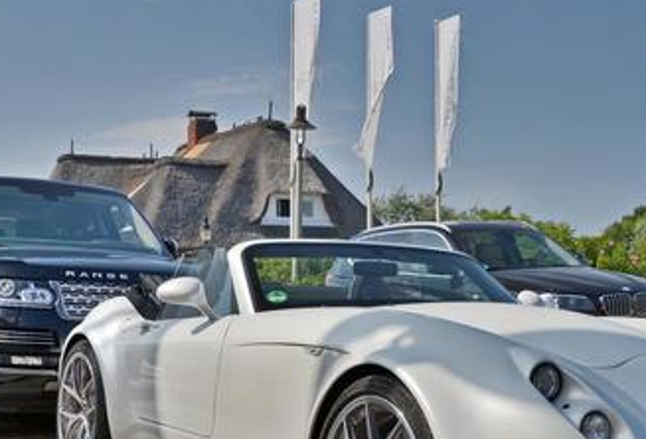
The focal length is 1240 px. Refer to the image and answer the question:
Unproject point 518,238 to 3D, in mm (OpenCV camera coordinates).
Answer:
(2062, 198, 13012)

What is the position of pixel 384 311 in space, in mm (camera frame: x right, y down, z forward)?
(208, 312, 4189)

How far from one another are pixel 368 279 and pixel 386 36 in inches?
639

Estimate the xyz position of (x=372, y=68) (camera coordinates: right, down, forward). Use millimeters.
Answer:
(842, -2562, 21194)

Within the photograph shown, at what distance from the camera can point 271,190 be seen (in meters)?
54.3

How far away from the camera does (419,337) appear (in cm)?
387

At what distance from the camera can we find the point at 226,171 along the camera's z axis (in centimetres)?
5601

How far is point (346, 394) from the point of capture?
396cm

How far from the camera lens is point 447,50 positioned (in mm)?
21291

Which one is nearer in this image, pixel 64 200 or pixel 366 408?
pixel 366 408

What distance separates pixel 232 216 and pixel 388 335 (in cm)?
4961

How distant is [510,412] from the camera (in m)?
3.46

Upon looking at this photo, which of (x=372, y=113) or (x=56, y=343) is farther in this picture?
(x=372, y=113)

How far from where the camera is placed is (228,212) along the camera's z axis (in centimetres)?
5362

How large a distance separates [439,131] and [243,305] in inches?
650

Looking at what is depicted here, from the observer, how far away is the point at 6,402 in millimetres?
7457

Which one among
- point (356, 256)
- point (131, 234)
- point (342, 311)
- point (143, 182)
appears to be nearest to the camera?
point (342, 311)

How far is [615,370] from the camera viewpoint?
3.71 metres

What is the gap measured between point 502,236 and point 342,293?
8252 millimetres

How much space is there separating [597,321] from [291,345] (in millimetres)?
1081

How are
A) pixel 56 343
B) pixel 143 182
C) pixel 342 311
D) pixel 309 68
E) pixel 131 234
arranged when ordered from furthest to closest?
1. pixel 143 182
2. pixel 309 68
3. pixel 131 234
4. pixel 56 343
5. pixel 342 311

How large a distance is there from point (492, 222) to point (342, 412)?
31.3 feet

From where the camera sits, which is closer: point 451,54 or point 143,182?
point 451,54
